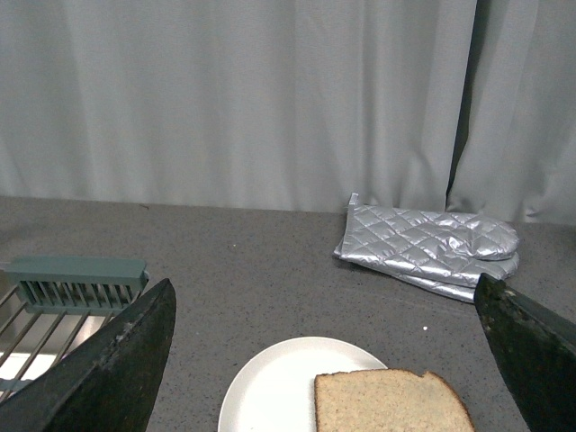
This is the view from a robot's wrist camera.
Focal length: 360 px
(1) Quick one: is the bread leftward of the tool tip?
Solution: No
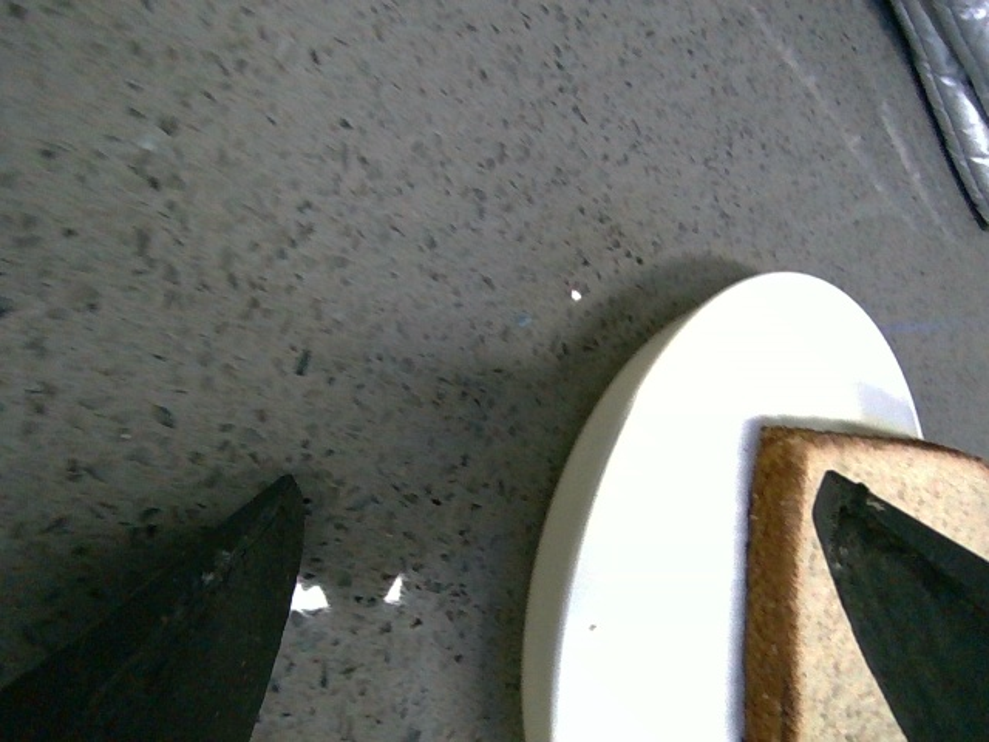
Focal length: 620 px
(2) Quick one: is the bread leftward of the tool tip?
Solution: No
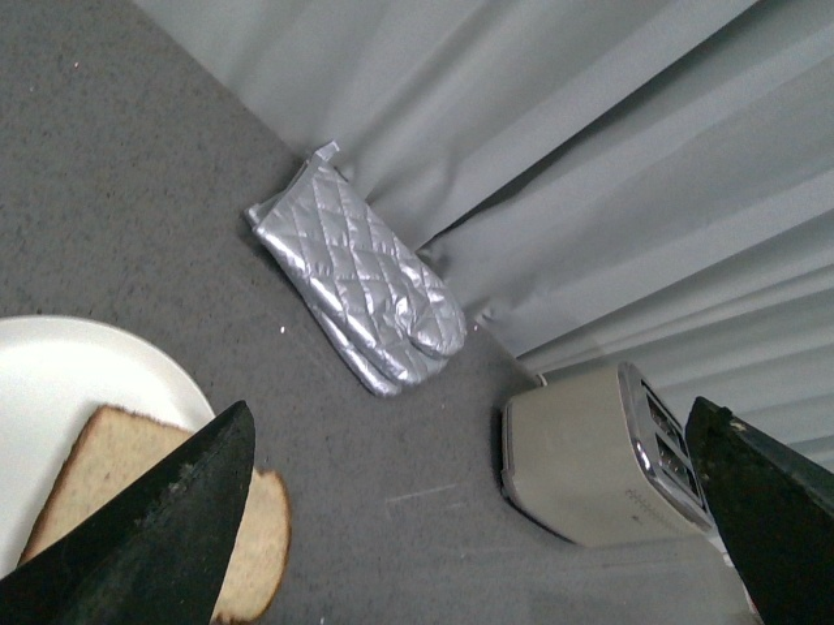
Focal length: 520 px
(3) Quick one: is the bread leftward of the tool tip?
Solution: Yes
